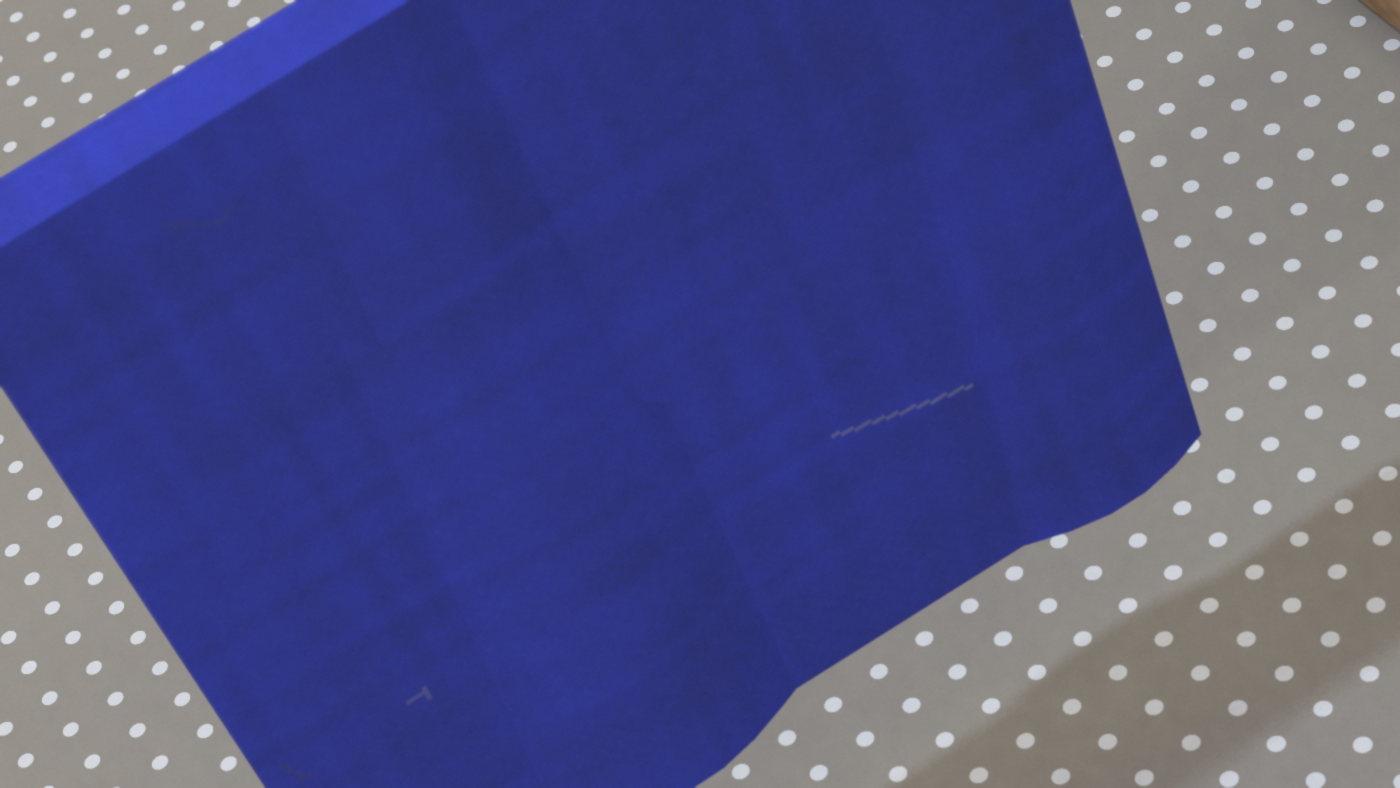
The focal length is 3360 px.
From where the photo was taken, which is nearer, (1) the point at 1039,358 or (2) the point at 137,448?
(2) the point at 137,448

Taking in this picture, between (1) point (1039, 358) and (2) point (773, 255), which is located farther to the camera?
(1) point (1039, 358)

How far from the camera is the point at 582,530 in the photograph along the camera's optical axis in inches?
16.75

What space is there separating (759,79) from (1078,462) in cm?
8.8

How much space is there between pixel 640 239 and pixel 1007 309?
5.9cm

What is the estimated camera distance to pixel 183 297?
38.0 centimetres

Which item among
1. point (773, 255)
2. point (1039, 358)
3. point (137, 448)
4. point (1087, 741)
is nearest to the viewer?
point (137, 448)

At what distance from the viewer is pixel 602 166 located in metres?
0.398

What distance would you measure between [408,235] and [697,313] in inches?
1.76

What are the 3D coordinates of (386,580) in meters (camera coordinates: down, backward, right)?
(0.023, -0.418, -0.039)

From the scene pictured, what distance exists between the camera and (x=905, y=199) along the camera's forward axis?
424 mm

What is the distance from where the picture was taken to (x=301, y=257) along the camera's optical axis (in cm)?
38.5

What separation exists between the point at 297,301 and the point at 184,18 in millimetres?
281

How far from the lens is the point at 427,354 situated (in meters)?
0.400

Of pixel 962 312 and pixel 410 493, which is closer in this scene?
pixel 410 493

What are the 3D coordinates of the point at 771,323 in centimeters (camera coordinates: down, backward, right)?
(-0.9, -42.5, 0.9)

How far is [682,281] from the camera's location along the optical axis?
0.414 metres

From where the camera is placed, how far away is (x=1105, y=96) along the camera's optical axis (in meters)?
0.572

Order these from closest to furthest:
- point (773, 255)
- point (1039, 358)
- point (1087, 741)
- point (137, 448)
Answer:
point (137, 448)
point (773, 255)
point (1039, 358)
point (1087, 741)

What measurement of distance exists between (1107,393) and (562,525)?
0.269 feet

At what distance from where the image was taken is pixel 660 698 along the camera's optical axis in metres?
0.447

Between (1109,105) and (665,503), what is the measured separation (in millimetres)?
169

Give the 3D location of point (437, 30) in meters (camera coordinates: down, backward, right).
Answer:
(-0.041, -0.377, -0.029)
